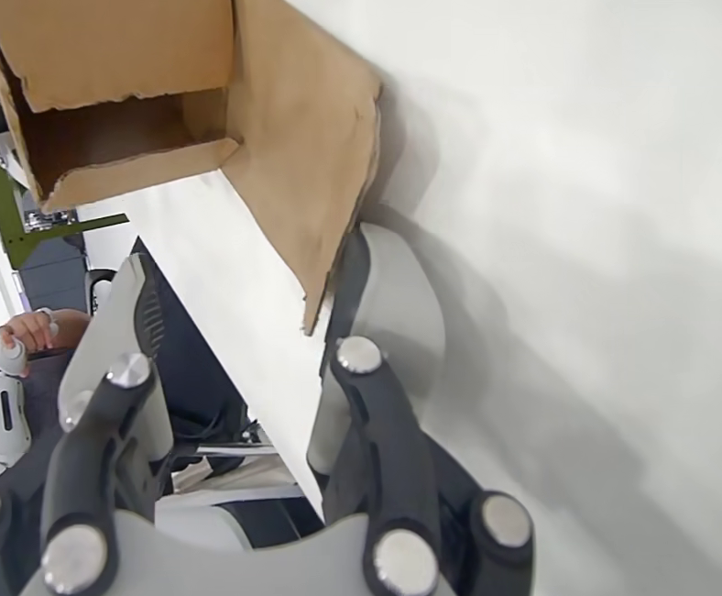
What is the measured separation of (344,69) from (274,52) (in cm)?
3.5

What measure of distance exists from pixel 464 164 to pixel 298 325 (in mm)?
107

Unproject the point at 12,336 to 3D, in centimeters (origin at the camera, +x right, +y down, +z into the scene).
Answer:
(-55.6, 6.8, 59.9)

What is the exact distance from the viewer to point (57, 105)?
0.109 meters

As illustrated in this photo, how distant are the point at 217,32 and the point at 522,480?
15.2 cm

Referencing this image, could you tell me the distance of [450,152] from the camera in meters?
0.088

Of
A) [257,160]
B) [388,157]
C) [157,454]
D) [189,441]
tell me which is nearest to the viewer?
[157,454]

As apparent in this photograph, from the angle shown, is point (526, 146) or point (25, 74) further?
point (25, 74)

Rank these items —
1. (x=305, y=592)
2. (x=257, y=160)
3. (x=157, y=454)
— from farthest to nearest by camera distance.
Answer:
(x=257, y=160)
(x=157, y=454)
(x=305, y=592)

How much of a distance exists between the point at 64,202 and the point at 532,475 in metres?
0.156

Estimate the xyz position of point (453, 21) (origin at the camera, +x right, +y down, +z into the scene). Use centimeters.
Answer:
(1.7, -4.8, 7.6)

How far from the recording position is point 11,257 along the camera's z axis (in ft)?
2.683

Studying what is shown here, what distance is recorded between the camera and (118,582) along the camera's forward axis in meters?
0.053

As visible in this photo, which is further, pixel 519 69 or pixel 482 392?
pixel 482 392

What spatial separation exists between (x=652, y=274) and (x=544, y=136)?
25mm

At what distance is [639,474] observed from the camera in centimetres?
8.1

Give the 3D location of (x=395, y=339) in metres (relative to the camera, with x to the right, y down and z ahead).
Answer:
(0.006, 0.008, 0.095)

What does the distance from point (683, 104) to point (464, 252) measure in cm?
4.3

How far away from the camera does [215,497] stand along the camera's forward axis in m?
0.537

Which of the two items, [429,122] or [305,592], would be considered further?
[429,122]

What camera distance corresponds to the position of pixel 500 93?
0.248 ft

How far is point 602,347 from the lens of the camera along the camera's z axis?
0.079 m

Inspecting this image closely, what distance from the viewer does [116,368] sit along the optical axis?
0.258 ft
